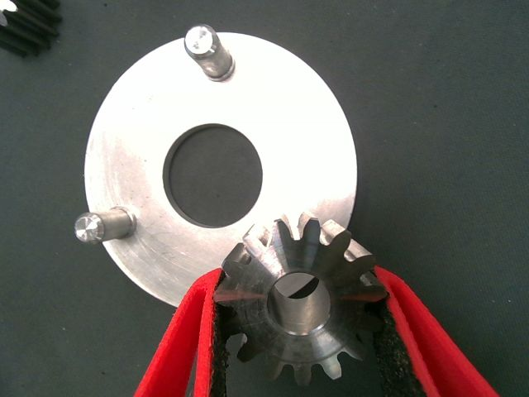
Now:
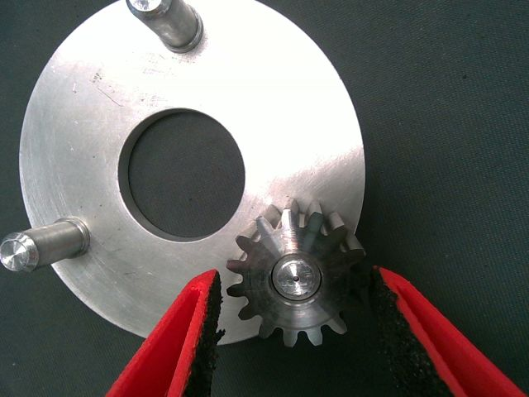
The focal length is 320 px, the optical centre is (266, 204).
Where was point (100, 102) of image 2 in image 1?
[152, 117]
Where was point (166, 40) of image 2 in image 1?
[208, 72]
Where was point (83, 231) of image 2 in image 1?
[132, 217]
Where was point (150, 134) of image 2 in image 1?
[189, 143]
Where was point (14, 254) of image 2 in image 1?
[86, 228]
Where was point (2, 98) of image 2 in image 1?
[73, 111]
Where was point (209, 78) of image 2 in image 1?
[238, 101]
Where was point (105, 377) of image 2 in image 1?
[138, 342]
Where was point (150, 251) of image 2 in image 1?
[184, 235]
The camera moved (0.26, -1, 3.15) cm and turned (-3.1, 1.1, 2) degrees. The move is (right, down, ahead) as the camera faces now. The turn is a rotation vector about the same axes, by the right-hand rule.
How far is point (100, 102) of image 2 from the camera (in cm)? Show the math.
Match in image 1: (152, 117)
Lens distortion: small
Corrected for the turn = (152, 117) rotated by (3.1, -1.1, -2) degrees = (140, 102)
Shift in x = 140 - 100 = 40 px
Pixels from centre = 140 - 266 = -126 px
Depth = (focal length * move right - pixels from centre * move ahead) / shift = (320 * 0.26 - (-126) * 3.15) / 40 = (83.2 - (-396.9)) / 40 = 480.1 / 40 = 12.0 cm
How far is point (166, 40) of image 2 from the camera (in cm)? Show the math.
Match in image 1: (208, 72)
Lens distortion: small
Corrected for the turn = (208, 72) rotated by (3.1, -1.1, -2) degrees = (195, 53)
Shift in x = 195 - 166 = 29 px
Pixels from centre = 195 - 266 = -71 px
Depth = (focal length * move right - pixels from centre * move ahead) / shift = (320 * 0.26 - (-71) * 3.15) / 29 = (83.2 - (-223.65)) / 29 = 306.85 / 29 = 10.6 cm
